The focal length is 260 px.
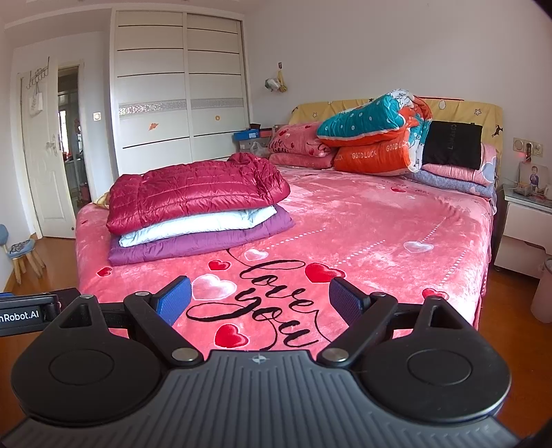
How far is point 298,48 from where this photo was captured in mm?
2180

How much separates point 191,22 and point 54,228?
2788mm

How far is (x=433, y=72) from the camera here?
1.344 meters

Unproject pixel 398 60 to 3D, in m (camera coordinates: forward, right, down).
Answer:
(1.517, 1.020, -1.321)

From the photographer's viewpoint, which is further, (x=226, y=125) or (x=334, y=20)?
(x=226, y=125)

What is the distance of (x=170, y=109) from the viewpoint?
2.322 m

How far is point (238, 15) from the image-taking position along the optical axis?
2.311m

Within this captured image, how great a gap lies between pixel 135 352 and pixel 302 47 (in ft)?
9.266

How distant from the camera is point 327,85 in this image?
6.917 feet

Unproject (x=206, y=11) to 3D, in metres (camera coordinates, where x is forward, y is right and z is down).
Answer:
(2.055, -0.696, -2.423)

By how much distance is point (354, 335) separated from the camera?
0.068 m

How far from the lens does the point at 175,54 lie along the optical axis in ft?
7.136

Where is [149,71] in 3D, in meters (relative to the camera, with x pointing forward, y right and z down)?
(2.078, -1.221, -1.606)

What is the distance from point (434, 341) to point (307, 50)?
276.0 cm

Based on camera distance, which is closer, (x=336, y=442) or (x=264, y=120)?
(x=336, y=442)

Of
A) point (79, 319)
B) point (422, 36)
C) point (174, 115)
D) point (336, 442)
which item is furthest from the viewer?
point (174, 115)

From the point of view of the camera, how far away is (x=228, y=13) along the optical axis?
2.217 meters

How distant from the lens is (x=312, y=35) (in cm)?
200.0

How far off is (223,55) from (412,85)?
2.118 m

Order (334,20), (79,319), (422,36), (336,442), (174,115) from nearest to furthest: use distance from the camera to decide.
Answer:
(336,442) < (79,319) < (422,36) < (334,20) < (174,115)

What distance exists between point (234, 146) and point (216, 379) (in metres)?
3.004

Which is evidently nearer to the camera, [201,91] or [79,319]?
[79,319]

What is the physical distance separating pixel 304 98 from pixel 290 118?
28.8cm
